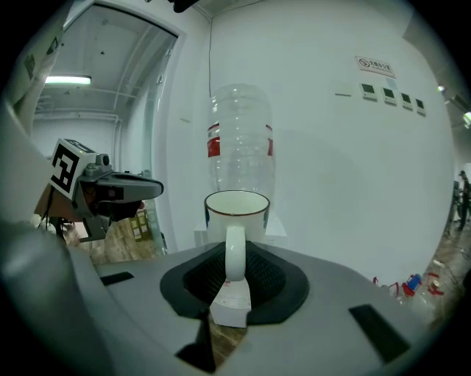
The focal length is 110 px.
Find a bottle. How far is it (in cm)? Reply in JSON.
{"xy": [239, 139], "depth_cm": 30.8}
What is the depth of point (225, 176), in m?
0.340
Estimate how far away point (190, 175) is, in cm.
83.5
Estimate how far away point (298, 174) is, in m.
0.485
